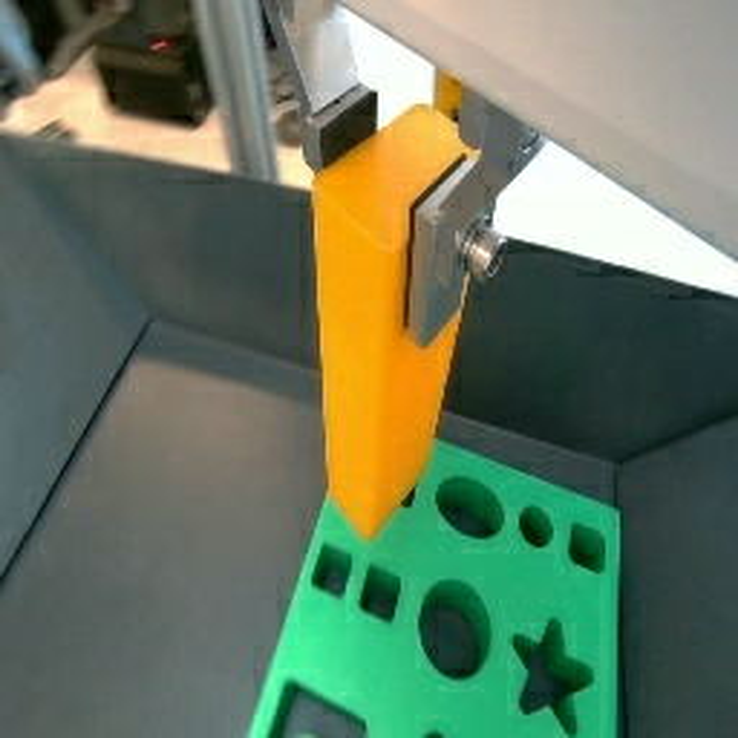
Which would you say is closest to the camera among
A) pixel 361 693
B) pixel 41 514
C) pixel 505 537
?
pixel 361 693

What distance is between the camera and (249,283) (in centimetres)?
46.1

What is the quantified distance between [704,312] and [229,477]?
417mm

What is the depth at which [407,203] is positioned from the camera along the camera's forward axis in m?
0.120

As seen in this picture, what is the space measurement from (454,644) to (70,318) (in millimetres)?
445

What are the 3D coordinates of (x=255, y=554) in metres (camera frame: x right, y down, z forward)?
(-0.095, 0.126, 0.403)

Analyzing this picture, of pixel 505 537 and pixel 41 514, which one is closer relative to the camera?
pixel 505 537

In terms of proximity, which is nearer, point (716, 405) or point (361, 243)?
point (361, 243)

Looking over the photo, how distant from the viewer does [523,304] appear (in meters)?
0.383

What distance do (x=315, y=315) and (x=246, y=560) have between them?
18.6cm

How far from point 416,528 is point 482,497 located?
2.62 inches

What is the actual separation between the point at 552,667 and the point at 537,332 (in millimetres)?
201

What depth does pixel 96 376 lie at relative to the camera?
47.8cm

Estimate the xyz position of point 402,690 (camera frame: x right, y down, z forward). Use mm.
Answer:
(29, 167, 309)

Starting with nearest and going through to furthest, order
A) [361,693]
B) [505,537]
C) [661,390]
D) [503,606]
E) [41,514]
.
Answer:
[361,693] < [503,606] < [505,537] < [661,390] < [41,514]

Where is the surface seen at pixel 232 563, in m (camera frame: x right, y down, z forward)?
(-0.115, 0.131, 0.400)

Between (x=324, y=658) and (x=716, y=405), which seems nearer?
(x=324, y=658)

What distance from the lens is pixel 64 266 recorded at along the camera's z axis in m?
0.470

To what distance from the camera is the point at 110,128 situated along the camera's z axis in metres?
1.457

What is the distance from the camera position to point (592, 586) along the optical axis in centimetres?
33.6

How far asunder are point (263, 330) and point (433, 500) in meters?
0.229

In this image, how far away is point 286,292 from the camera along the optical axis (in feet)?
1.482

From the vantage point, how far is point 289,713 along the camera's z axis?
1.116 ft
